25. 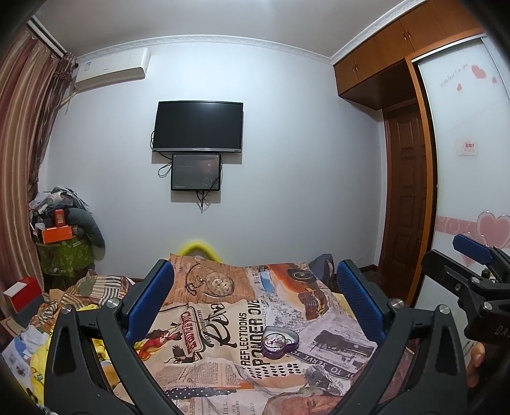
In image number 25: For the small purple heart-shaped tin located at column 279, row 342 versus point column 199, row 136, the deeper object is point column 199, row 136.
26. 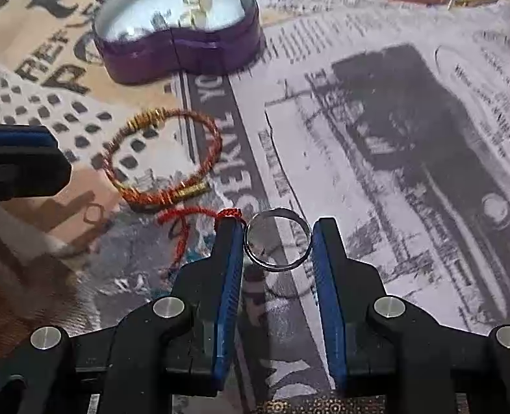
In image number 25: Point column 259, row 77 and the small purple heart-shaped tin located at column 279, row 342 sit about 195.9 centimeters from each other.
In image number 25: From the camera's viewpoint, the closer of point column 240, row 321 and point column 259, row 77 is point column 240, row 321.
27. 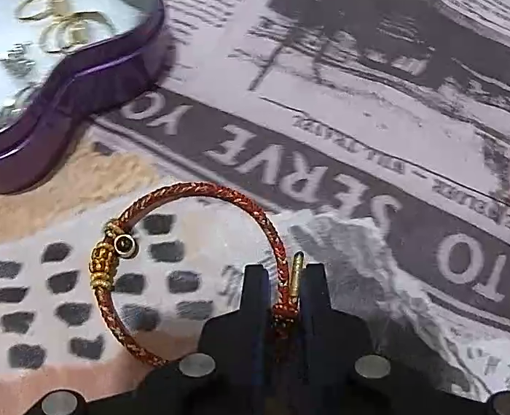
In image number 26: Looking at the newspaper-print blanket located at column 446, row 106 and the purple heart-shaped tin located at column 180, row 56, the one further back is the purple heart-shaped tin.
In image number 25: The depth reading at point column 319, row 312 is 59.3 centimeters.
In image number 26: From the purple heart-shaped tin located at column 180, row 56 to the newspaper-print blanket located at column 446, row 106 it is 15.1 centimeters.
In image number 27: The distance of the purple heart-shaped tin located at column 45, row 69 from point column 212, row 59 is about 6.7 centimeters.
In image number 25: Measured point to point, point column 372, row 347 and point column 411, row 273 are 179.3 centimeters apart.
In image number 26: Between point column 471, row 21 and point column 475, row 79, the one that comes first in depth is point column 475, row 79.
